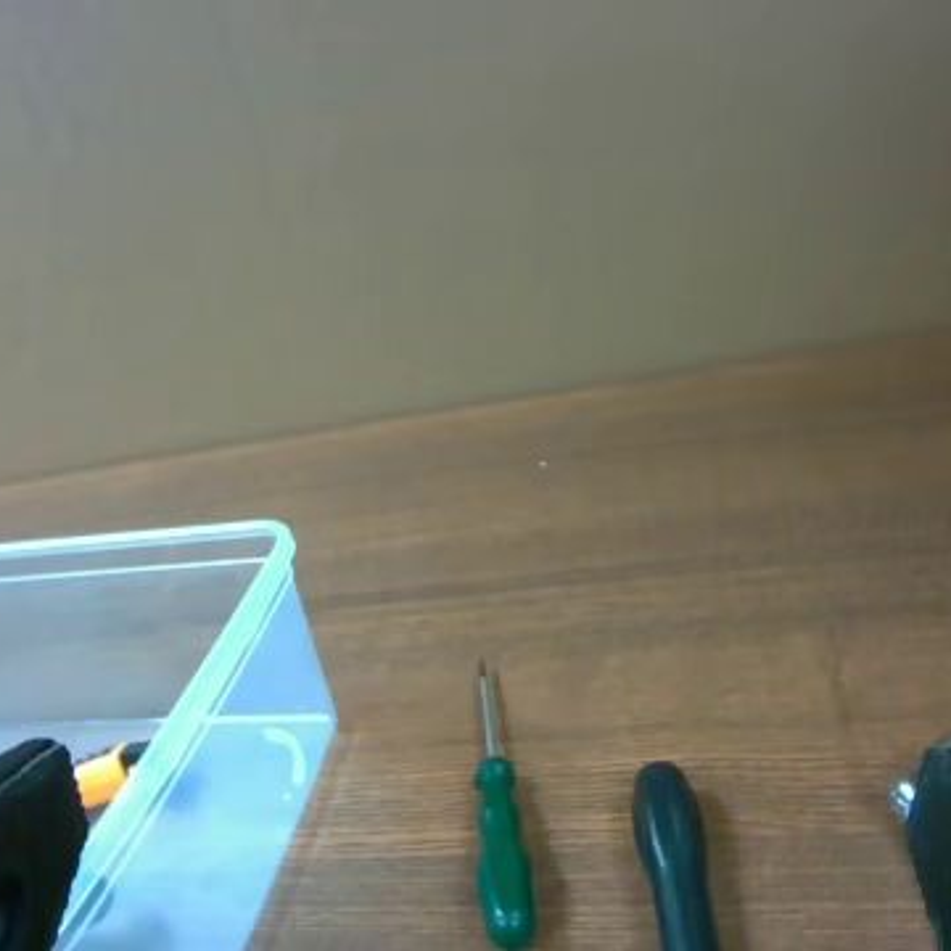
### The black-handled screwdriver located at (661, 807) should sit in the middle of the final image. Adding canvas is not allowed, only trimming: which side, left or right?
Left

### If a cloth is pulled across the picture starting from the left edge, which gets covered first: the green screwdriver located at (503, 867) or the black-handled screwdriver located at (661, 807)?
The green screwdriver

